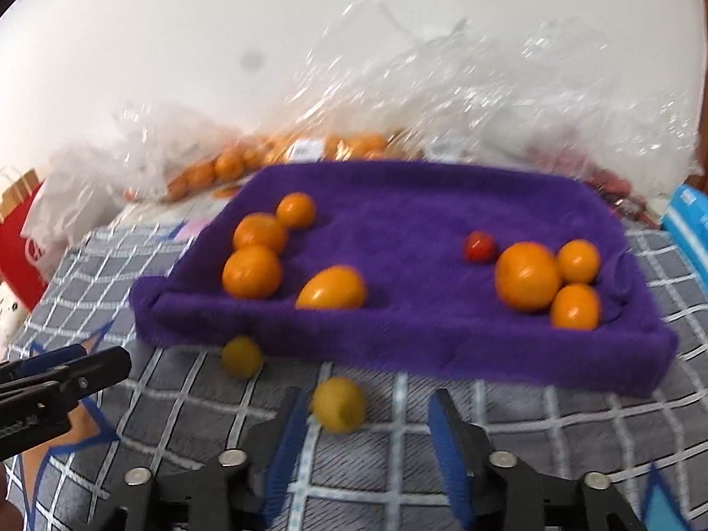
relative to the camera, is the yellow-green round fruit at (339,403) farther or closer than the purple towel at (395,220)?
closer
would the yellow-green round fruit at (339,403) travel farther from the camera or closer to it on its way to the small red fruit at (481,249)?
farther
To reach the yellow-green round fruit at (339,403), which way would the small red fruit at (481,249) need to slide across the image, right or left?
left
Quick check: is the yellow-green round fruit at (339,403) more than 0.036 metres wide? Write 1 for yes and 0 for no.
0
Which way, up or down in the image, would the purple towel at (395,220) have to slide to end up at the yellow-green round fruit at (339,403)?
down
